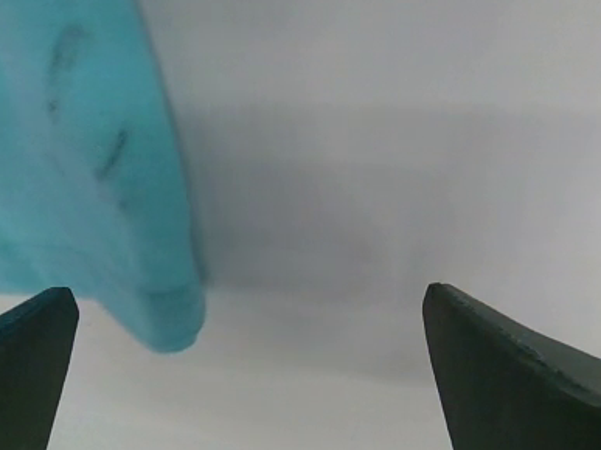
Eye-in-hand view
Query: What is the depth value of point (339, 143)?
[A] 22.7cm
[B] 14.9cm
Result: [B] 14.9cm
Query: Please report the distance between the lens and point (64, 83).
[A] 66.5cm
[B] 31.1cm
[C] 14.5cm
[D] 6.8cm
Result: [C] 14.5cm
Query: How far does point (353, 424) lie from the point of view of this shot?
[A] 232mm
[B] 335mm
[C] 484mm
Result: [A] 232mm
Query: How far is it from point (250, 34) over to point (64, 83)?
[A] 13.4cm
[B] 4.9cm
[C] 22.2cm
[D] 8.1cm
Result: [B] 4.9cm
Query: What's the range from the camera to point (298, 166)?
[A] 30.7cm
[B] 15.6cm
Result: [B] 15.6cm
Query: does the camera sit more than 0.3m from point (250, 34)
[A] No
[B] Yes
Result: [A] No
